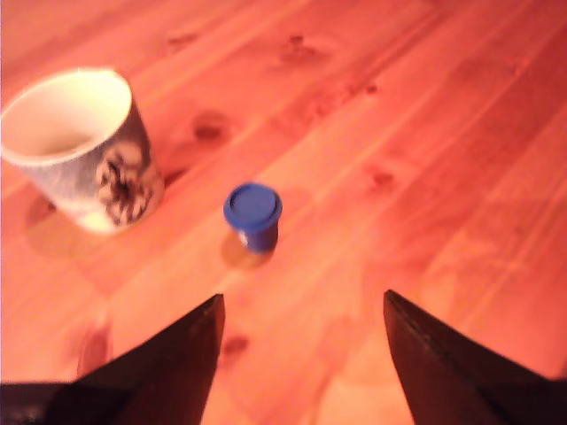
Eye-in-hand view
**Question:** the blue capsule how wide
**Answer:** Looks like 3.3 centimeters.

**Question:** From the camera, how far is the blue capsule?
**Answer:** Around 23.8 centimeters.

